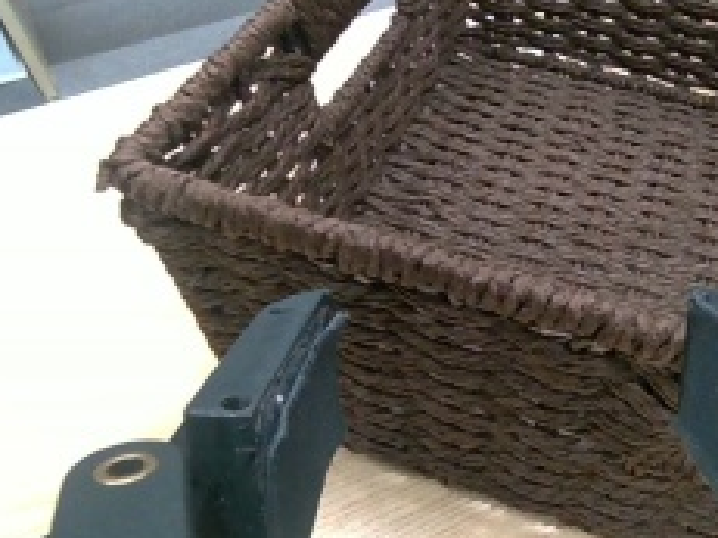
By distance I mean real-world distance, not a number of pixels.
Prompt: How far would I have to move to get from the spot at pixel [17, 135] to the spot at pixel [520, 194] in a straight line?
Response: 27.3 cm

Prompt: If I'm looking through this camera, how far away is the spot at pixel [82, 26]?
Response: 163.5 cm

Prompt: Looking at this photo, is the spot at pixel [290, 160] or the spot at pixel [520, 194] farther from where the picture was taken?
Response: the spot at pixel [520, 194]

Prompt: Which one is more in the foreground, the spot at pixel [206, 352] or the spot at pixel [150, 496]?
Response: the spot at pixel [150, 496]

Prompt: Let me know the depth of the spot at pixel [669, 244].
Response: 28.9 cm

